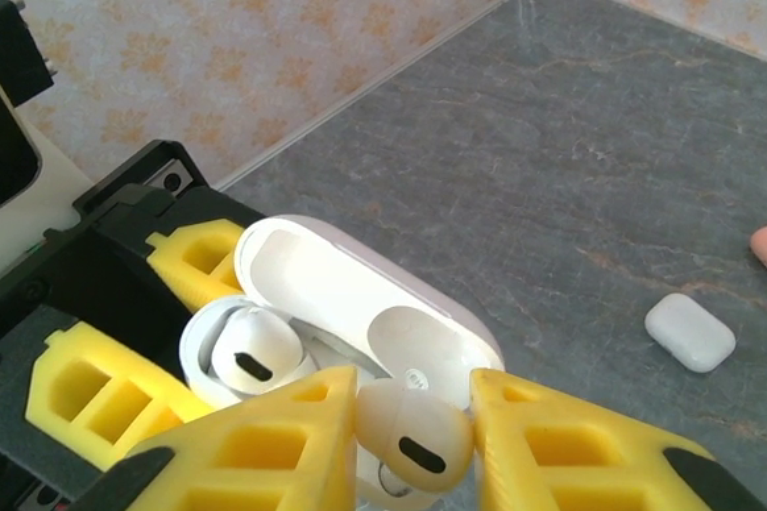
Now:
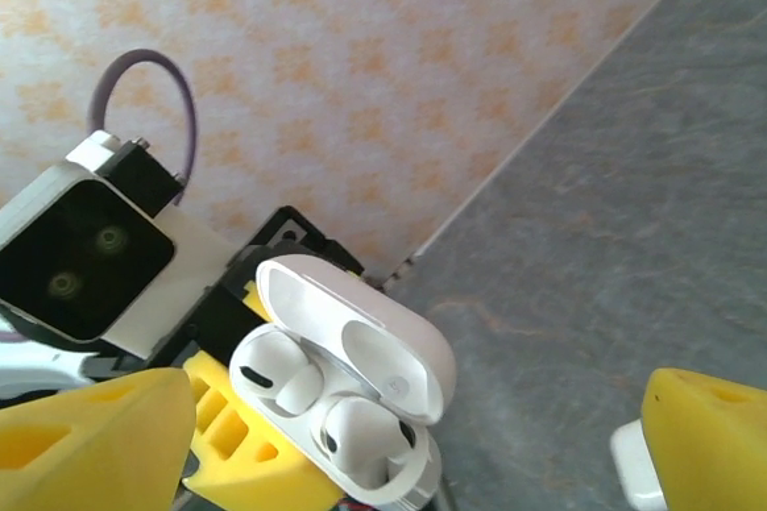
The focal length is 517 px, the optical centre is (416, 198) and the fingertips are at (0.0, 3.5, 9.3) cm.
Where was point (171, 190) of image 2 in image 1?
[41, 81]
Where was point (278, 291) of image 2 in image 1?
[269, 259]
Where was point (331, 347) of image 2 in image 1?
[346, 333]
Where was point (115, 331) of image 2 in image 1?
out of view
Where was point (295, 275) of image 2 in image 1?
[328, 245]
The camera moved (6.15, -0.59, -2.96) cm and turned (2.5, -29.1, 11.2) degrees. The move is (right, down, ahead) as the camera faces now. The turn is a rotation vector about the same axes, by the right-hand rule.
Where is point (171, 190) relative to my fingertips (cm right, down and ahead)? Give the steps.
Match in image 1: (41, 81)
Lens distortion: small
Corrected for the turn = (41, 81) rotated by (-2.5, 29.1, -11.2) degrees = (344, 162)
Disparity in x = 344 − 171 = 173 px
Pixels from centre = 344 − 416 = -72 px
Depth = (focal length × move right − pixels from centre × move ahead) ÷ disparity = (517 × 6.15 − (-72) × (-2.96)) ÷ 173 = (3179.55 − 213.12) ÷ 173 = 2966.43 ÷ 173 = 17.1 cm
Right of the camera = (x − centre x) × depth ÷ focal length = (171 − 416) × 17.1 ÷ 517 = -8.1 cm
Down from the camera = (y − centre y) × depth ÷ focal length = (190 − 198) × 17.1 ÷ 517 = -0.3 cm
Offset = (right, down, depth) − fingertips = (-8.1, -0.3, 17.1) − (0.0, 3.5, 9.3) = (-8.1, -3.8, 7.8) cm
Would closing now pinch that exact spot? no
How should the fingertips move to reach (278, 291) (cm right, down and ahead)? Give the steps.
Match in image 1: (269, 259)
Lens distortion: small
Corrected for the turn = (269, 259) rotated by (-2.5, 29.1, -11.2) degrees = (553, 283)
Disparity in x = 553 − 278 = 275 px
Pixels from centre = 553 − 416 = 137 px
Depth = (focal length × move right − pixels from centre × move ahead) ÷ disparity = (517 × 6.15 − 137 × (-2.96)) ÷ 275 = (3179.55 − (-405.52)) ÷ 275 = 3585.07 ÷ 275 = 13.0 cm
Right of the camera = (x − centre x) × depth ÷ focal length = (278 − 416) × 13.0 ÷ 517 = -3.5 cm
Down from the camera = (y − centre y) × depth ÷ focal length = (291 − 198) × 13.0 ÷ 517 = 2.3 cm
Offset = (right, down, depth) − fingertips = (-3.5, 2.3, 13.0) − (0.0, 3.5, 9.3) = (-3.5, -1.2, 3.7) cm
Would closing now pinch that exact spot? no
